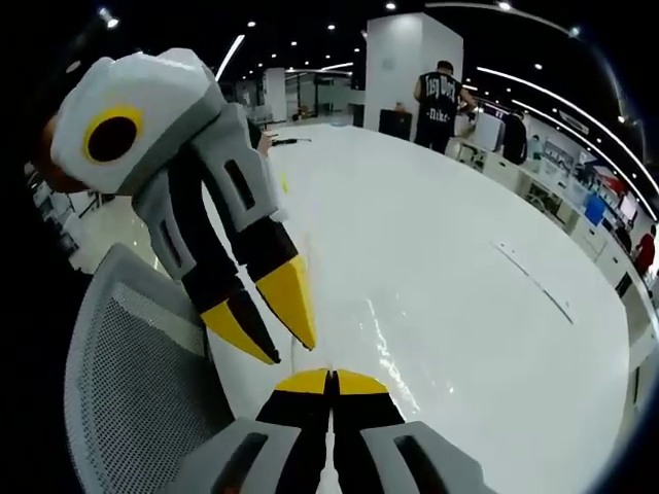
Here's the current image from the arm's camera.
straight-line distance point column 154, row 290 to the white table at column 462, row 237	57.8 centimetres
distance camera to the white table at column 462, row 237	41.2 centimetres
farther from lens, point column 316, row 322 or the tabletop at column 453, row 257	The tabletop at column 453, row 257
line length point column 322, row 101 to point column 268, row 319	586.6 centimetres
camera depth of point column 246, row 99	417.6 centimetres
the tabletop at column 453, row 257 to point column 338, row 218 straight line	24.4 centimetres
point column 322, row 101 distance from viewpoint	438.4 centimetres
